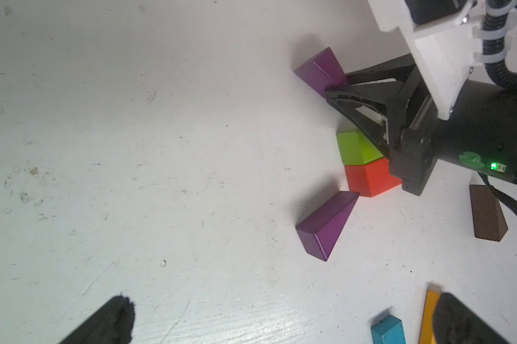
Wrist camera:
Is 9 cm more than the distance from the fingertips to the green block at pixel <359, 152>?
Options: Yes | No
No
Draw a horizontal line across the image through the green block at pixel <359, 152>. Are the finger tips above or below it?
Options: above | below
below
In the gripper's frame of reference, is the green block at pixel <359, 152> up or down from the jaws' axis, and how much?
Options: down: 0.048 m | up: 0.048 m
down: 0.048 m
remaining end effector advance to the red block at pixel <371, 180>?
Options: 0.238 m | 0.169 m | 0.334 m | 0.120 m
0.169 m
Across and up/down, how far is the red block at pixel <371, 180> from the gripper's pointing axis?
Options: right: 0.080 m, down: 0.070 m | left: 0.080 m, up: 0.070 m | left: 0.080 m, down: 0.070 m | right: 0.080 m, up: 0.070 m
right: 0.080 m, down: 0.070 m
